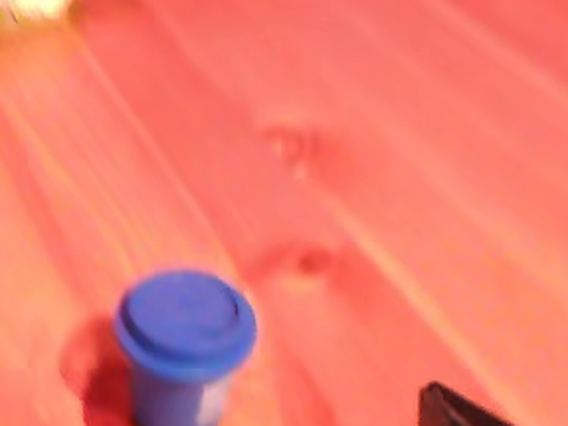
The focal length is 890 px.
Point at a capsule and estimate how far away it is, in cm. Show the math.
Position in the image: (185, 353)
Endpoints: (112, 324), (231, 379)
Size in the image = √((231 - 112)² + (379 - 324)²) = 131 px
Physical size ≈ 3.3 cm
Depth = focal length · physical size / size in the image = 890 · 3.3 / 131 = 22.4 cm
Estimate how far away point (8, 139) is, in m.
0.347
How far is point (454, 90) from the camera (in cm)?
39.5
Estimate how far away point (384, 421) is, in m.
0.253
